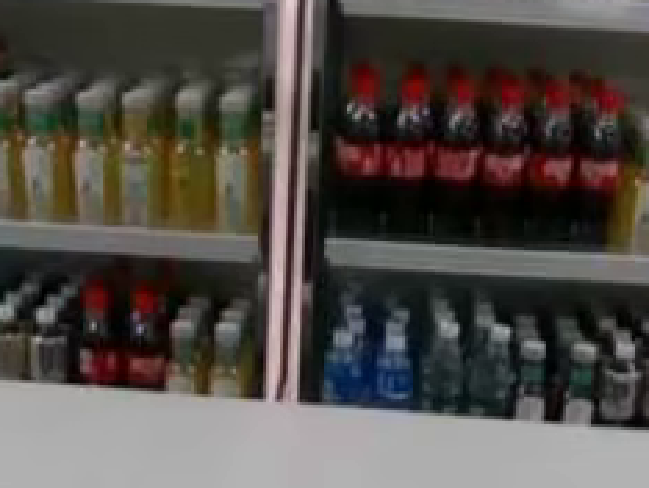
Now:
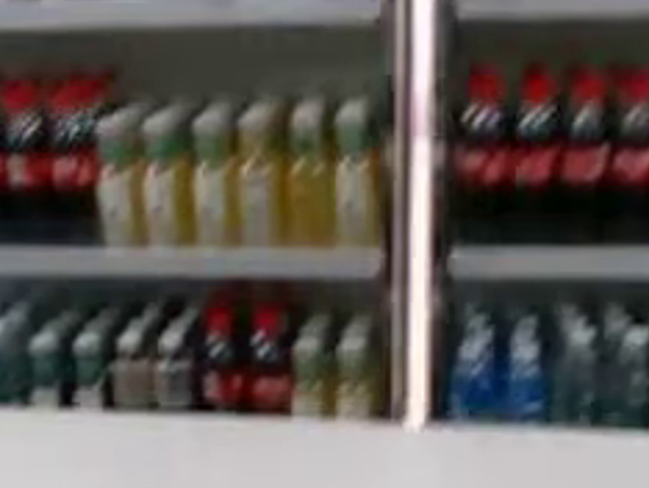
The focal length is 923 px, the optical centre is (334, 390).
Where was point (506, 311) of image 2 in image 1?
[382, 304]
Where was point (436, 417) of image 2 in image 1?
[307, 402]
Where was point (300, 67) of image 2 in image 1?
[181, 49]
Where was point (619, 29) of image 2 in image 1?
[492, 36]
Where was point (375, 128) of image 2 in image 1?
[258, 115]
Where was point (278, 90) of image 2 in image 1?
[162, 70]
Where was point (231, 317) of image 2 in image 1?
[109, 295]
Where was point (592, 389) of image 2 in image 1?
[458, 382]
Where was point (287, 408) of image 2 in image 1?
[162, 387]
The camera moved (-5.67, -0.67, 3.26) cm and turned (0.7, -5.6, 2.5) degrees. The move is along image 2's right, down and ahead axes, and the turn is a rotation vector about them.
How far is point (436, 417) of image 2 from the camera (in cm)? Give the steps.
Match in image 1: (307, 402)
Lens distortion: small
Without the rotation = (307, 402) rotated by (-0.7, 5.6, -2.5) degrees = (398, 413)
Parallax in x = 398 − 436 = -38 px
Pixels from centre = 398 − 334 = 64 px
Depth = (focal length × move right − pixels from centre × move ahead) ÷ parallax = (923 × (-5.67) − 64 × 3.26) ÷ (-38) = (-5233.41 − 208.64) ÷ (-38) = -5442.05 ÷ (-38) = 143.2 cm
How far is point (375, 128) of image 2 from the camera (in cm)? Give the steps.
Match in image 1: (258, 115)
Lens distortion: small
Without the rotation = (258, 115) rotated by (-0.7, 5.6, -2.5) degrees = (337, 130)
Parallax in x = 337 − 375 = -38 px
Pixels from centre = 337 − 334 = 3 px
Depth = (focal length × move right − pixels from centre × move ahead) ÷ parallax = (923 × (-5.67) − 3 × 3.26) ÷ (-38) = (-5233.41 − 9.78) ÷ (-38) = -5243.19 ÷ (-38) = 138.0 cm
